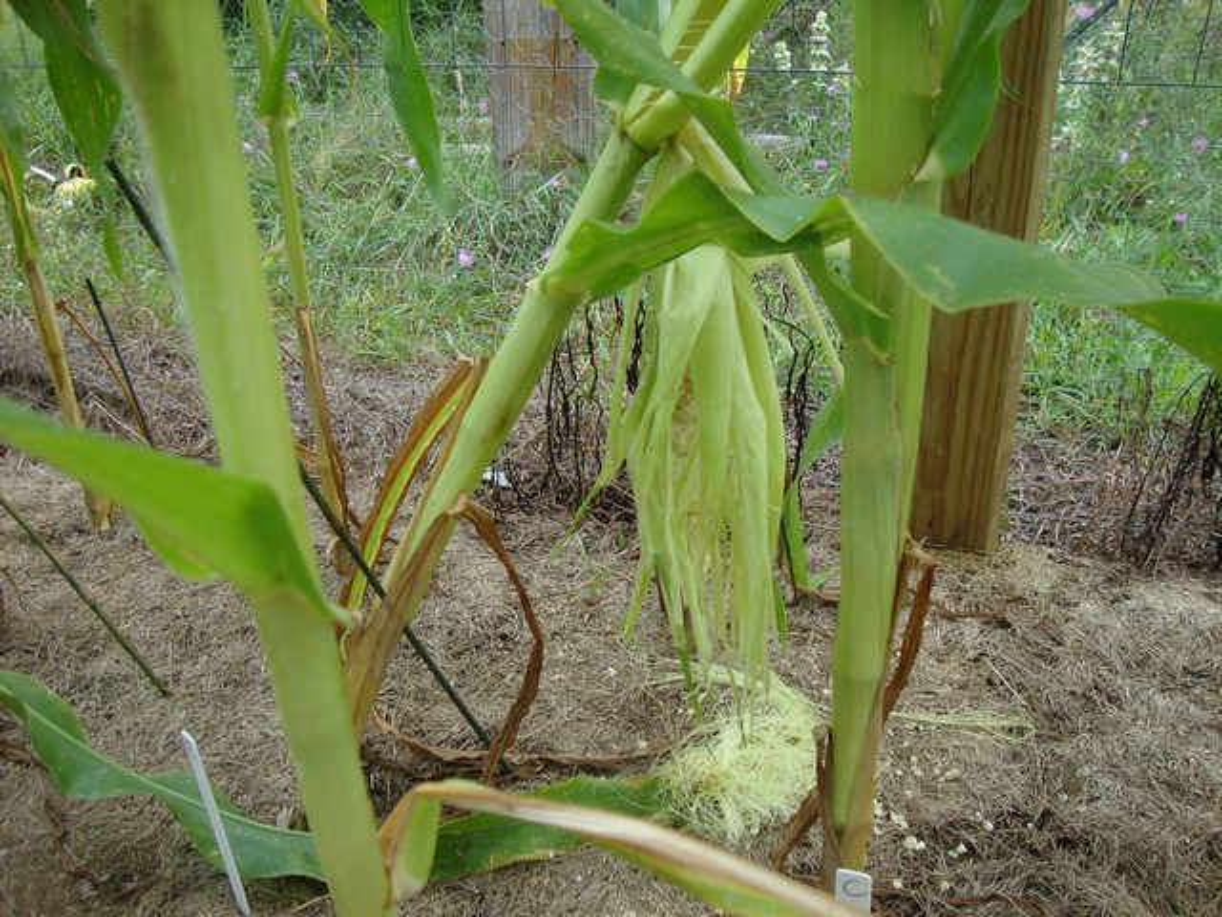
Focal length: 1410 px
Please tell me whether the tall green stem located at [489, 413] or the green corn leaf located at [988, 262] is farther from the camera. The tall green stem.
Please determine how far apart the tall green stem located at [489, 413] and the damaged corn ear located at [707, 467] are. Approx. 0.141 m.
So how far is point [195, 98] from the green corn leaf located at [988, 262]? Approx. 0.353 m.
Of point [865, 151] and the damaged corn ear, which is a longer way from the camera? The damaged corn ear.
